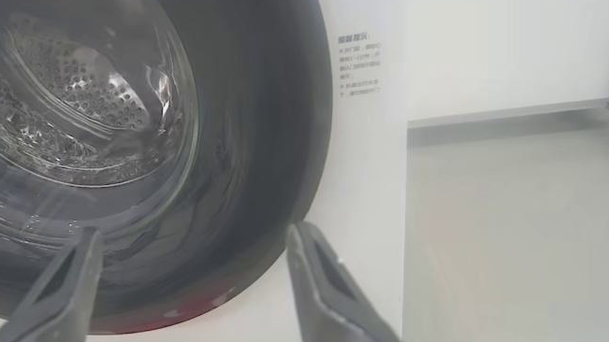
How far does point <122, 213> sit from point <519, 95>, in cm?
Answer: 78.2 cm.
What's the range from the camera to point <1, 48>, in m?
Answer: 0.365 m.
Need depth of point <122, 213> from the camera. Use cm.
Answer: 41.4 cm.
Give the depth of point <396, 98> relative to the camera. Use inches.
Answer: 13.5 in.
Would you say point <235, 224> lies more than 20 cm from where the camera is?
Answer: Yes.
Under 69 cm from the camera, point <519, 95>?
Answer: No.
